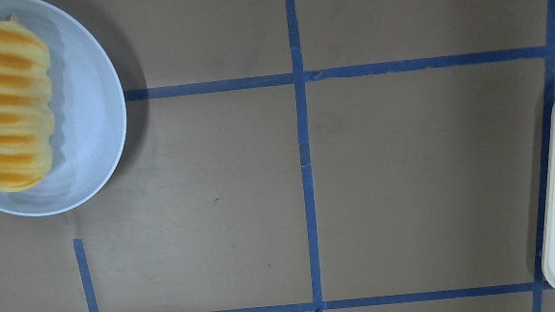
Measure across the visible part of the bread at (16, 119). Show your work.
Actual size ≈ 15.4 cm
Opposite edges: (16, 20), (16, 191)
Size in the image = 191 − 20 = 171 px
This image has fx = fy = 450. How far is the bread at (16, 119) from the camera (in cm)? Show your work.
Distance from the camera = focal length × actual size ÷ size in the image = 450 × 15.4 ÷ 171 = 40.5 cm
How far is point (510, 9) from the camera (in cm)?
41.3
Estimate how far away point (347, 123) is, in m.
0.44
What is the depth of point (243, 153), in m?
0.45
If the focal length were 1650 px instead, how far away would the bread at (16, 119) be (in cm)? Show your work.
Distance from the camera = focal length × actual size ÷ size in the image = 1650 × 15.4 ÷ 171 = 148.6 cm
